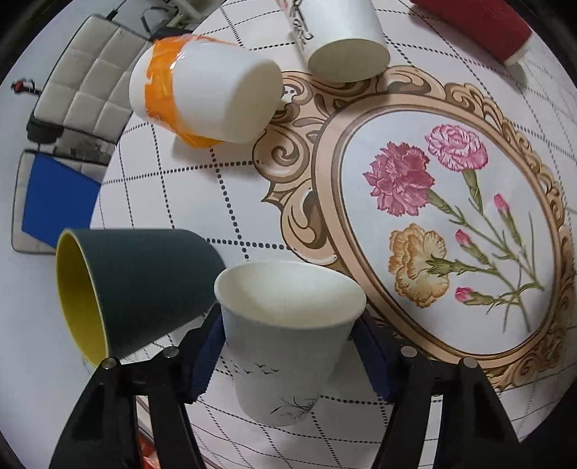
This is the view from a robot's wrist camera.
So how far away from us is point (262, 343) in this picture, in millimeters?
Estimated at 79 mm.
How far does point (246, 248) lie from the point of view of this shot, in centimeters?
Approximately 15.6 cm.
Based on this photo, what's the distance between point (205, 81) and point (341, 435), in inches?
I get 10.9 in.
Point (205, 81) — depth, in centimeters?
9.4 cm or so.
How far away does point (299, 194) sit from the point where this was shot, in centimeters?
The depth is 14.5 cm.
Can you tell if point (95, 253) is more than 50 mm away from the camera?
yes
